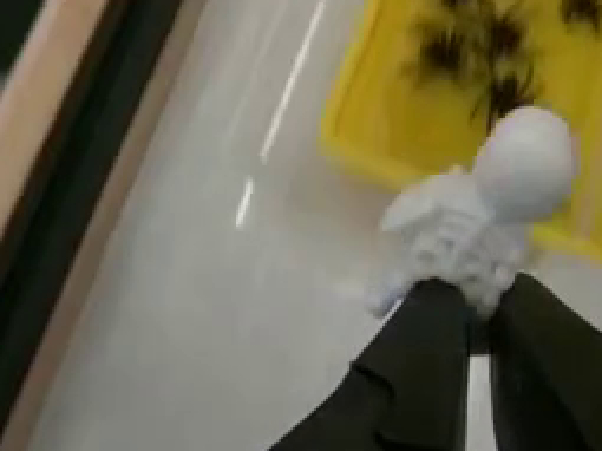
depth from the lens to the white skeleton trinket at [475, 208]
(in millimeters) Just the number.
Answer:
98
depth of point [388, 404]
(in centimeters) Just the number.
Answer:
6.8
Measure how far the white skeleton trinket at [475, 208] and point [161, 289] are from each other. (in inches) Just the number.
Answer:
7.2
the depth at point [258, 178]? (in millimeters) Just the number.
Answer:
277
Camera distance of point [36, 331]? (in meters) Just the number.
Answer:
0.255
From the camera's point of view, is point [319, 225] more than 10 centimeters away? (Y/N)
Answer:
Y.
